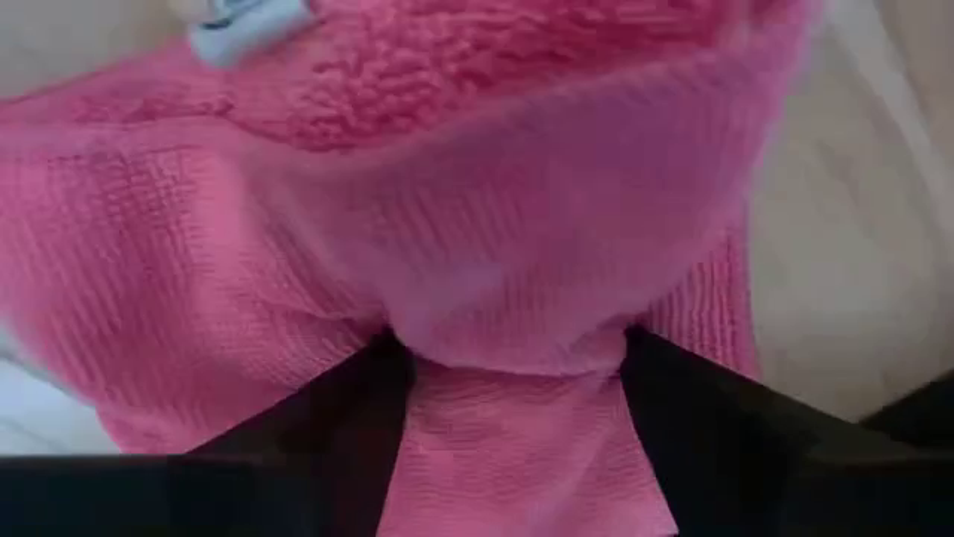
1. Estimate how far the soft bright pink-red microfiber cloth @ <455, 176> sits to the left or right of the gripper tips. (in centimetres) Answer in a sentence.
Relative to the jaws, the side-to-side position of the soft bright pink-red microfiber cloth @ <455, 176> is 1.4 cm to the left.
